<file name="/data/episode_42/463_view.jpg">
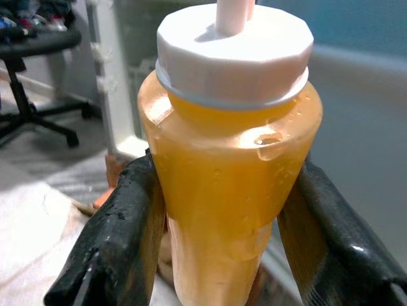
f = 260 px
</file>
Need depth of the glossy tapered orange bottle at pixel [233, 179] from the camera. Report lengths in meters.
0.058
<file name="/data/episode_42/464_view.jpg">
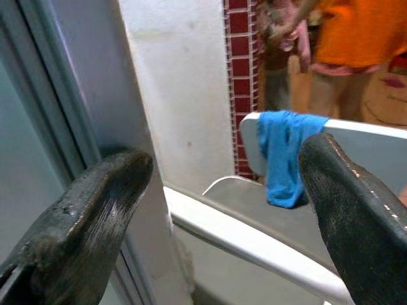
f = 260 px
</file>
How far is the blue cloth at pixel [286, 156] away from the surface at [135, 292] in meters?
0.505
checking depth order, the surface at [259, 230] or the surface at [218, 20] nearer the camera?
surface at [259, 230]
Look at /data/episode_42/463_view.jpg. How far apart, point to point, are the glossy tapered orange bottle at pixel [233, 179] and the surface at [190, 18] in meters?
0.041
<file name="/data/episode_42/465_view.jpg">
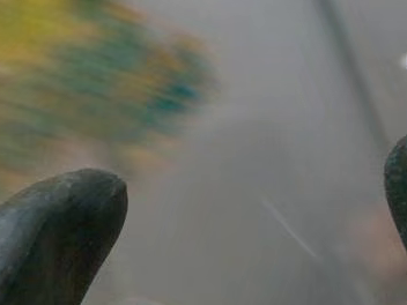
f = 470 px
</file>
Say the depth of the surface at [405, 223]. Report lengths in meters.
0.093
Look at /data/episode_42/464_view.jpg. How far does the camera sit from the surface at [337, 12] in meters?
0.931
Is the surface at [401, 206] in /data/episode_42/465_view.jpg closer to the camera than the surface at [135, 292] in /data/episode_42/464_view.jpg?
Yes.
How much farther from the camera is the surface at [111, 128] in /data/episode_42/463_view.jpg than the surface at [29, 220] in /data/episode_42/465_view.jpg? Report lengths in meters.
0.656
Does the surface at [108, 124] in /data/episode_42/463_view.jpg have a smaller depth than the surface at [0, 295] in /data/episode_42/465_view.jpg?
No.
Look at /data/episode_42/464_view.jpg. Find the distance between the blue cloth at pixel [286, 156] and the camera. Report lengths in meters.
0.584
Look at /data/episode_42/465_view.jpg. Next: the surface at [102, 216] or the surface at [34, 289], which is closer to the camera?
surface at [34, 289]
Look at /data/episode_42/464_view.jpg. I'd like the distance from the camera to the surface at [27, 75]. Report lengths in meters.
0.080
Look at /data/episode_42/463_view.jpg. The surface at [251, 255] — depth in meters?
0.085
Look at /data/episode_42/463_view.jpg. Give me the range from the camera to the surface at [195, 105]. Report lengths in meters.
0.058
